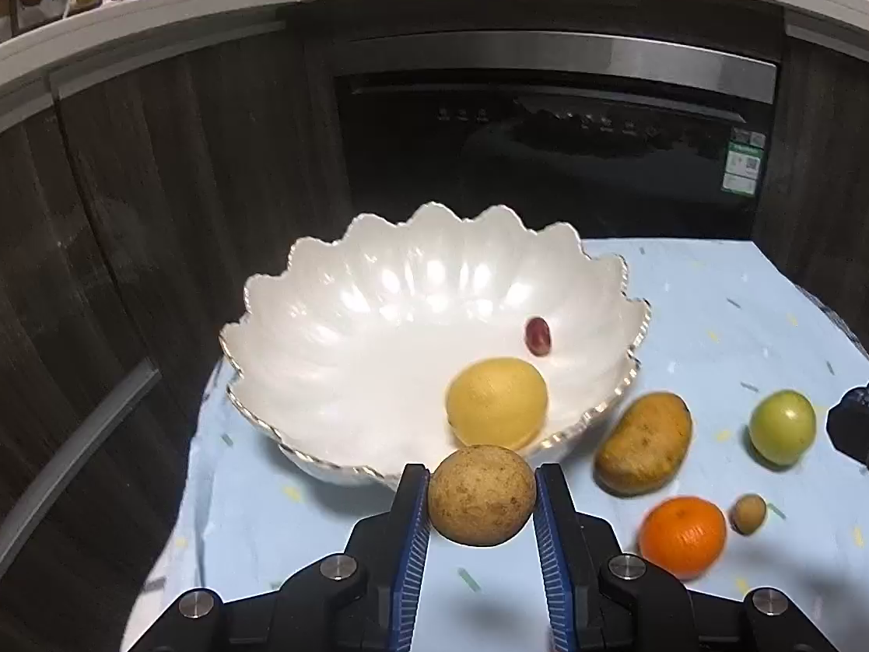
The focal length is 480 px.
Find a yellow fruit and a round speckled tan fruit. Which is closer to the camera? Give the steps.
Yellow fruit: at (497, 401), depth: about 25.7 cm
Round speckled tan fruit: at (480, 496), depth: about 10.5 cm
Depths: 10.5 < 25.7
Closer to the camera: round speckled tan fruit
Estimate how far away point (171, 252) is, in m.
0.46
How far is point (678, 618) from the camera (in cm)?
6.1
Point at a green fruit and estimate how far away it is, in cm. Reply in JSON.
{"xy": [783, 422], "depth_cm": 25.3}
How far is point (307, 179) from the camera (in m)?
0.66
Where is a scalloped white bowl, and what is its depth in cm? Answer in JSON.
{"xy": [346, 348], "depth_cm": 36.4}
